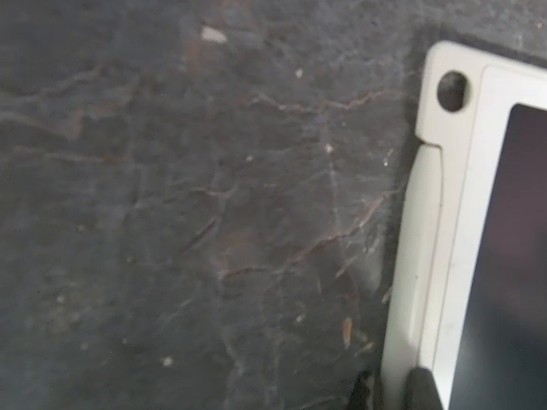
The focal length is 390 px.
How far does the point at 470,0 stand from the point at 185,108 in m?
0.060

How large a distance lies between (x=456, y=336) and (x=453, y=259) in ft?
0.063

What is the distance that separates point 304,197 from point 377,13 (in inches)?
1.48

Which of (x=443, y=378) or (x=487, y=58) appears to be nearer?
(x=487, y=58)

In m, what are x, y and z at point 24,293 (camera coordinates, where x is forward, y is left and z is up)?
(0.086, 0.041, -0.014)

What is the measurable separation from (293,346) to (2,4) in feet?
0.250

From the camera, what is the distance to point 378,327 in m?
0.091

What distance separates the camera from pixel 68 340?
8.9 cm

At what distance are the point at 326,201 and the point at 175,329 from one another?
0.038m

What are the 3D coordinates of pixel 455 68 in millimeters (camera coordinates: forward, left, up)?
(73, -37, 27)

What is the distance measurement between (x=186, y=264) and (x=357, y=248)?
34 millimetres

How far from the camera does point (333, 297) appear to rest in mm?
89

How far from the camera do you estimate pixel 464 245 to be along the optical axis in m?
0.084

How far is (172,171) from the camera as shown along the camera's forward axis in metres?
0.081

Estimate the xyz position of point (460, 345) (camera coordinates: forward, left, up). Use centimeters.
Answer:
(9.1, -4.6, -3.3)

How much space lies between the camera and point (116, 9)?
2.90 inches

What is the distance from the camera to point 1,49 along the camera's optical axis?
0.076m

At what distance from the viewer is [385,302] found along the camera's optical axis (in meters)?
0.089

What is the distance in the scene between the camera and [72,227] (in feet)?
0.273
